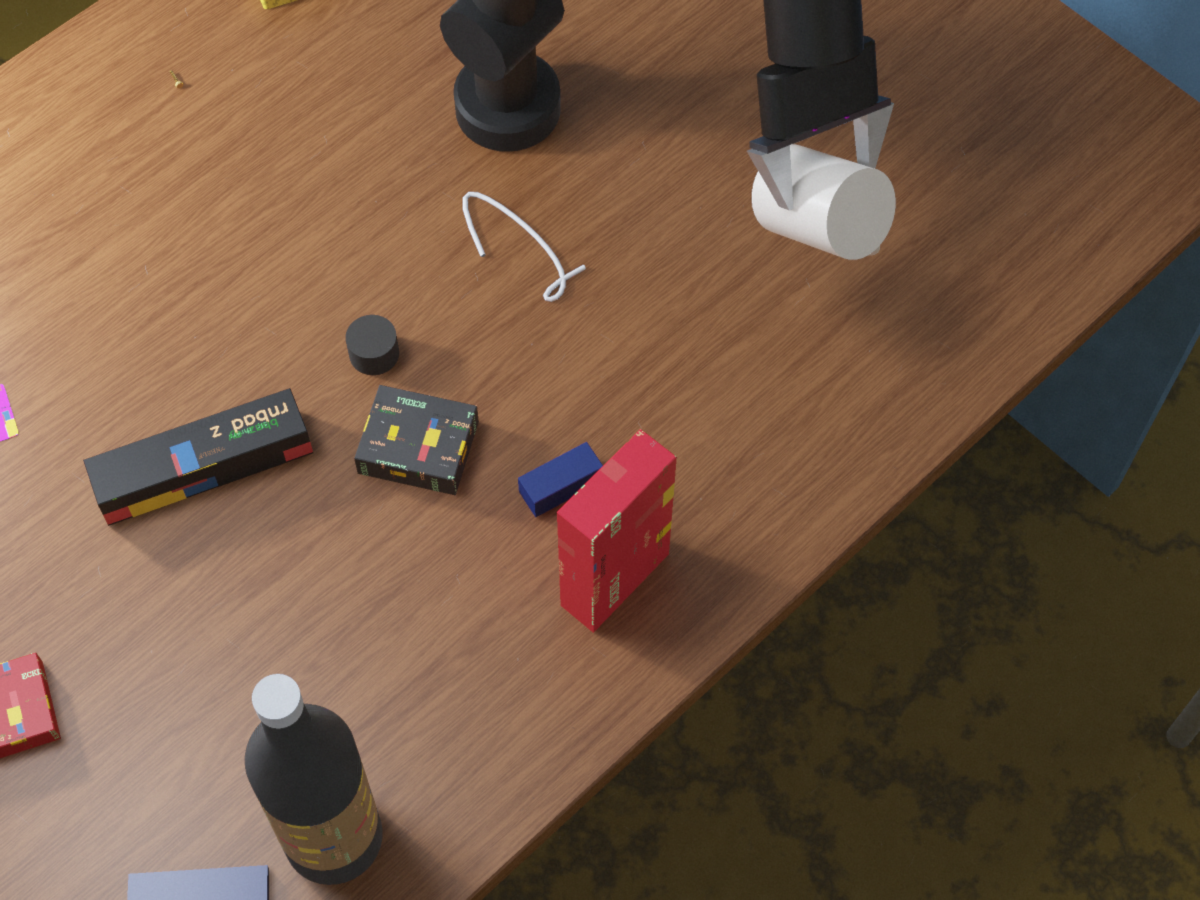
- Say the depth of the block at (558, 479). Round it. Write numbers in words.
- five feet
- Tell me if the box at (417, 439) is nearer to the camera than 3 feet.
- no
- Estimate how far from the lens the cap at (372, 344) is. Round it. Write numbers in words.
- five feet
